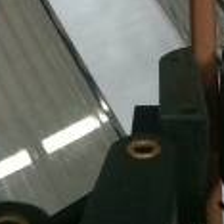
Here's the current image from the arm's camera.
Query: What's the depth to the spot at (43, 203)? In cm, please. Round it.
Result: about 24 cm
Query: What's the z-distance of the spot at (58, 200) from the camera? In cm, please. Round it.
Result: about 24 cm
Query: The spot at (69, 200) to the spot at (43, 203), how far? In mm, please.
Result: about 14 mm
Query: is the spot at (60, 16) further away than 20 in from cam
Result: nope
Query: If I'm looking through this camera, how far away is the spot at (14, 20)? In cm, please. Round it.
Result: about 28 cm
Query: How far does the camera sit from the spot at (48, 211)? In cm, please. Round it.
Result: about 23 cm
